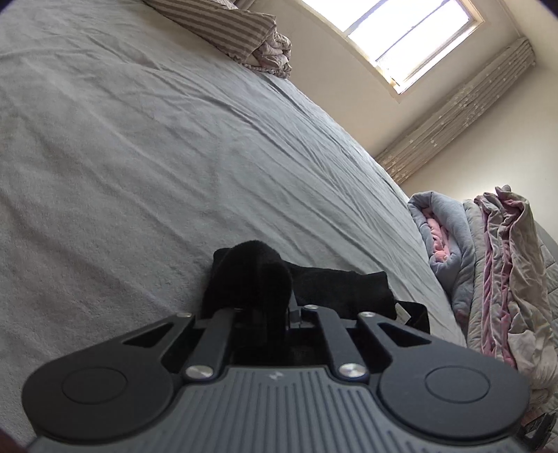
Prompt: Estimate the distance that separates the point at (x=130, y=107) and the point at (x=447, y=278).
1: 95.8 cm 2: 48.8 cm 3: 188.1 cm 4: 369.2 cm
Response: 1

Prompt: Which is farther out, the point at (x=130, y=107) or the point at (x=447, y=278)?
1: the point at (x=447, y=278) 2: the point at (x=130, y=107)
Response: 1

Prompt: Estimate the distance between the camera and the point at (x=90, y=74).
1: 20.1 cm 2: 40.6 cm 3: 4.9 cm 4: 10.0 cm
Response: 1

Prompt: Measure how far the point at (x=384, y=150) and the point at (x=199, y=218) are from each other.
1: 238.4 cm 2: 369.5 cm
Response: 1

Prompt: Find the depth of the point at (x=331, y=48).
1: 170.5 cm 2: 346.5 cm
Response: 1

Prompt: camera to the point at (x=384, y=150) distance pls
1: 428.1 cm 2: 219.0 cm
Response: 2

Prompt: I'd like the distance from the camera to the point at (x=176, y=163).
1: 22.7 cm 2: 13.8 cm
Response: 1

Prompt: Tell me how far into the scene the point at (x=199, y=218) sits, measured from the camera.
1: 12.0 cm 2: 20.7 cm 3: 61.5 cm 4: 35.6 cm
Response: 2

